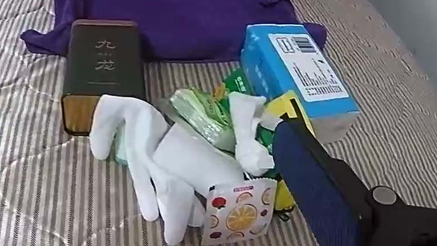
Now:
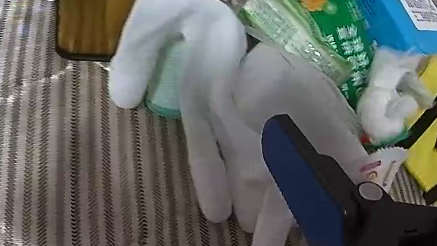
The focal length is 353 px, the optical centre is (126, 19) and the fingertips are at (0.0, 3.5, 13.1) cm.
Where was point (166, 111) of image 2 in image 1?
[124, 162]
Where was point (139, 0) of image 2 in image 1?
[99, 103]
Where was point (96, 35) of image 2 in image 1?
[87, 122]
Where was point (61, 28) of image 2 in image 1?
[66, 118]
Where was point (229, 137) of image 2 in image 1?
[154, 175]
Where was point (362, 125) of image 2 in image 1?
[242, 166]
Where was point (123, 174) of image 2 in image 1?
[99, 194]
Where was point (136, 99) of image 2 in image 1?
[105, 155]
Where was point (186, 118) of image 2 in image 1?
[130, 165]
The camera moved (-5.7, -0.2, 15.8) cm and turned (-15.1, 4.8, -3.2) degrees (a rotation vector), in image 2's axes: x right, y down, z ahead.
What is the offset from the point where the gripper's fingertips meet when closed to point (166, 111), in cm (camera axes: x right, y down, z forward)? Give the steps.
In image 1: (124, 162)
Lens distortion: small
With the camera's turn undone = (124, 162) rotated by (15.1, -4.8, 3.2) degrees = (90, 61)
Disparity in x = 90 - 166 = -76 px
Pixels from centre = 90 - 126 = -36 px
Depth = (focal length * move right - pixels from centre * move ahead) / disparity = (353 * (-5.7) - (-36) * 15.8) / (-76) = (-2012.1 - (-568.8)) / (-76) = -1443.3 / (-76) = 19.0 cm
Right of the camera ~ 2.2 cm
Down from the camera ~ 5.1 cm
From the fingertips = (right, down, depth) - fingertips = (2.2, 5.1, 19.0) - (0.0, 3.5, 13.1) = (2.2, 1.6, 5.9) cm
Would the fingertips close on that exact spot? no
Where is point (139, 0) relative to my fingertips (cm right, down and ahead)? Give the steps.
In image 1: (99, 103)
Lens distortion: small
With the camera's turn undone = (99, 103) rotated by (15.1, -4.8, 3.2) degrees = (68, 6)
Disparity in x = 68 - 139 = -71 px
Pixels from centre = 68 - 126 = -58 px
Depth = (focal length * move right - pixels from centre * move ahead) / disparity = (353 * (-5.7) - (-58) * 15.8) / (-71) = (-2012.1 - (-916.4)) / (-71) = -1095.7 / (-71) = 15.4 cm
Right of the camera = (x - centre x) * depth / focal length = (139 - 126) * 15.4 / 353 = 0.6 cm
Down from the camera = (y - centre y) * depth / focal length = (0 - 19) * 15.4 / 353 = -0.8 cm
From the fingertips = (right, down, depth) - fingertips = (0.6, -0.8, 15.4) - (0.0, 3.5, 13.1) = (0.6, -4.3, 2.3) cm
Would the fingertips close on that exact spot? no
